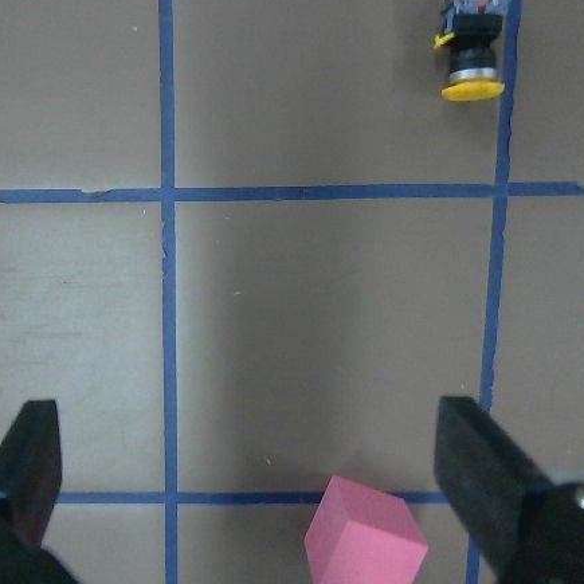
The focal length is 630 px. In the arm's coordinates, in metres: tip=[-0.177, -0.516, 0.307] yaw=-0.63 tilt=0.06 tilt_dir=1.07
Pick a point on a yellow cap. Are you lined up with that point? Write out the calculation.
Yellow cap: at (473, 87)
Spot straight below the gripper: (229, 250)
Offset right in the picture ≈ 0.160 m
Offset up in the picture ≈ 0.110 m
Picture right, in the arm's axes = (cos(yaw), sin(yaw)) = (cos(-0.63), sin(-0.63)) = (0.808, -0.589)
Picture up, in the arm's axes = (-sin(yaw), cos(yaw)) = (0.589, 0.808)
Move = offset right × picture right + offset up × picture up = 0.160 × (0.808, -0.589) + 0.110 × (0.589, 0.808) = (0.194, -0.005) m
New position = tip + move = (-0.177, -0.516) + (0.194, -0.005) = (0.017, -0.521) m
Distance to move = √(0.194² + (-0.005)²) = 0.194 m
Lined up (within 0.02 m)? 0.194 ≥ 0.02, so no
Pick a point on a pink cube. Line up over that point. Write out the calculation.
Pink cube: at (365, 537)
Spot straight below the gripper: (229, 250)
Offset right in the picture ≈ 0.091 m
Offset up in the picture ≈ -0.191 m
Picture right, in the arm's axes = (cos(yaw), sin(yaw)) = (cos(-0.63), sin(-0.63)) = (0.808, -0.589)
Picture up, in the arm's axes = (-sin(yaw), cos(yaw)) = (0.589, 0.808)
Move = offset right × picture right + offset up × picture up = 0.091 × (0.808, -0.589) + (-0.191) × (0.589, 0.808) = (-0.039, -0.208) m
New position = tip + move = (-0.177, -0.516) + (-0.039, -0.208) = (-0.216, -0.724) m
Distance to move = √((-0.039)² + (-0.208)²) = 0.212 m
Lined up already (within 0.02 m)? 0.212 ≥ 0.02, so no
